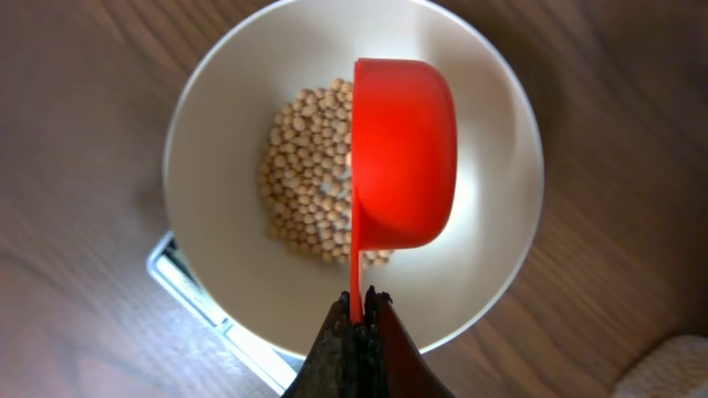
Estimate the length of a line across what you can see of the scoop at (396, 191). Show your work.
Real size ~ 2.7 cm
Endpoints: (352, 191), (454, 192)
Size in the image = sqrt((454 - 352)**2 + (192 - 191)**2) = 102 px
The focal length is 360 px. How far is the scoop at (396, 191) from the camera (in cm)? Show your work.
Distance from the camera = focal length * real size / size in the image = 360 * 2.7 / 102 = 9.5 cm
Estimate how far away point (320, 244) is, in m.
0.221
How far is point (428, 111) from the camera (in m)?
0.091
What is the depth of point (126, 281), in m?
0.279
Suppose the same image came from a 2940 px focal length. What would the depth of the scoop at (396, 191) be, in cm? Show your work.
Distance from the camera = focal length * real size / size in the image = 2940 * 2.7 / 102 = 77.8 cm
